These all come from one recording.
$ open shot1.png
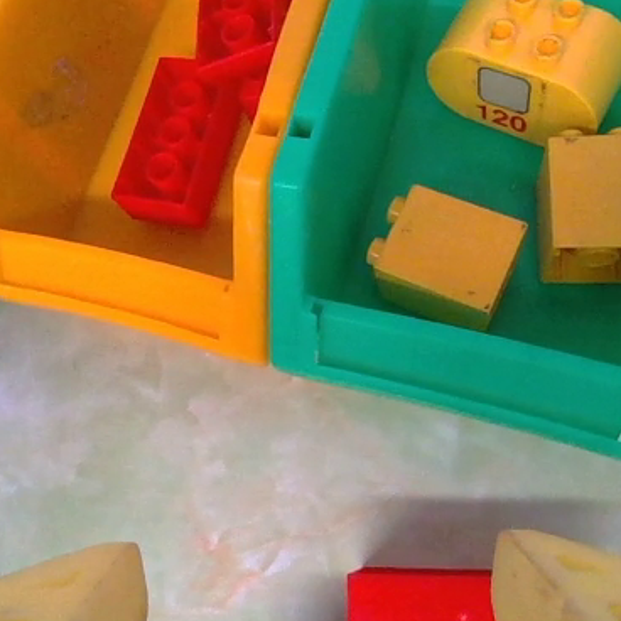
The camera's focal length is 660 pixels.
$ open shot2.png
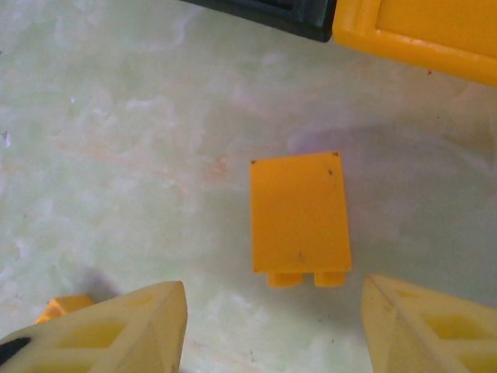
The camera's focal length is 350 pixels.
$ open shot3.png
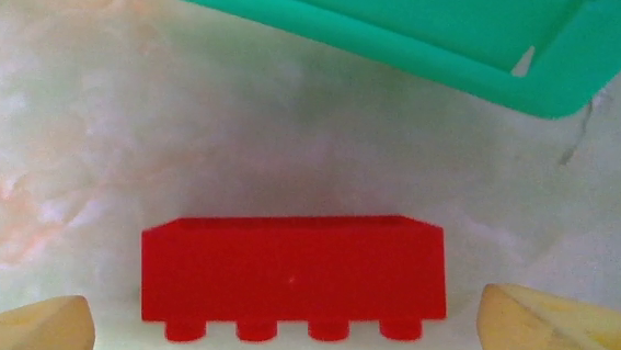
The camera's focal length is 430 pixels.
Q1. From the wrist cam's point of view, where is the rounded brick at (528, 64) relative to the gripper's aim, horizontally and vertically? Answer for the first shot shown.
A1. 70 millimeters to the right, 55 millimeters up

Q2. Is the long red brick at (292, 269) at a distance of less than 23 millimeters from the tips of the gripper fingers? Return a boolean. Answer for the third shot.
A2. true

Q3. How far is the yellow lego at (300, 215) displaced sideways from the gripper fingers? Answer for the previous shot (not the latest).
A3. 9 millimeters to the right

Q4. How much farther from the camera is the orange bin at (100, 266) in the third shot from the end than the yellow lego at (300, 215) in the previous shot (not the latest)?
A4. 104 millimeters

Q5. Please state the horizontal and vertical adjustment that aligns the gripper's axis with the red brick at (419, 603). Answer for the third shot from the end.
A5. 30 millimeters to the right, 76 millimeters down

